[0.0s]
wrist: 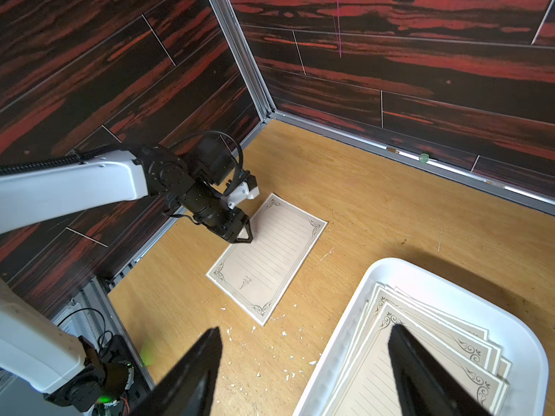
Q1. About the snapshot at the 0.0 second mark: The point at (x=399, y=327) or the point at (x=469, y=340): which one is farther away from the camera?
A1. the point at (x=469, y=340)

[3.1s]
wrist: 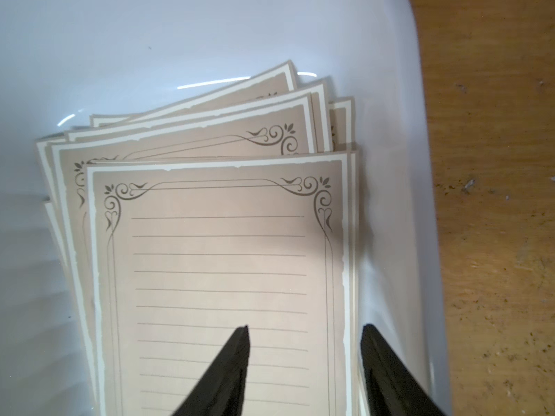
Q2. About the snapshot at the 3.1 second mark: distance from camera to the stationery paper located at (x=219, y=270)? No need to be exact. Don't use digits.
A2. six inches

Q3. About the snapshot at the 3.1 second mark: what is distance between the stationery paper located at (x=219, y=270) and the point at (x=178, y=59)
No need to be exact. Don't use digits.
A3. five inches

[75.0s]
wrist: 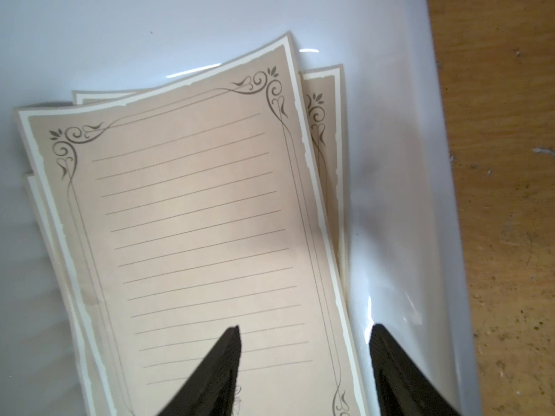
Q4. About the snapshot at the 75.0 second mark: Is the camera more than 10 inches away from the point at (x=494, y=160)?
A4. no

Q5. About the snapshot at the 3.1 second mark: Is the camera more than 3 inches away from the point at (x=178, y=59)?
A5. yes

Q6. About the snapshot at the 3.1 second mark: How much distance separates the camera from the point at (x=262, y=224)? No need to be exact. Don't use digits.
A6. six inches

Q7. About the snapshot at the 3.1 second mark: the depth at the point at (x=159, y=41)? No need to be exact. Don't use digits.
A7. five inches

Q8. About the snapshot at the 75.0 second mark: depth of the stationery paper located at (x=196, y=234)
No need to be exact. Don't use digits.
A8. six inches

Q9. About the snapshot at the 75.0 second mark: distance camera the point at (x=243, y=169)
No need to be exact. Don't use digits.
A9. six inches

